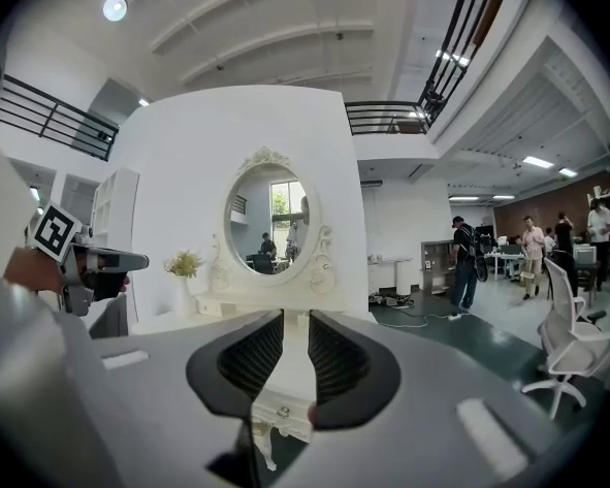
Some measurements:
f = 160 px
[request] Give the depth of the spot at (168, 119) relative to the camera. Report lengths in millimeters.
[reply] 973 millimeters.
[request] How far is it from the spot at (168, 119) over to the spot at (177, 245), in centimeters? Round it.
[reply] 139 centimeters.
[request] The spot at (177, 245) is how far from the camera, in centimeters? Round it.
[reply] 85 centimeters.
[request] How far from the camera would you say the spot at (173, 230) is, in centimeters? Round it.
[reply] 86 centimeters.
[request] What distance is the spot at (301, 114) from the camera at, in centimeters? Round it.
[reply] 73 centimeters.
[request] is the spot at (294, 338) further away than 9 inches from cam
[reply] Yes.
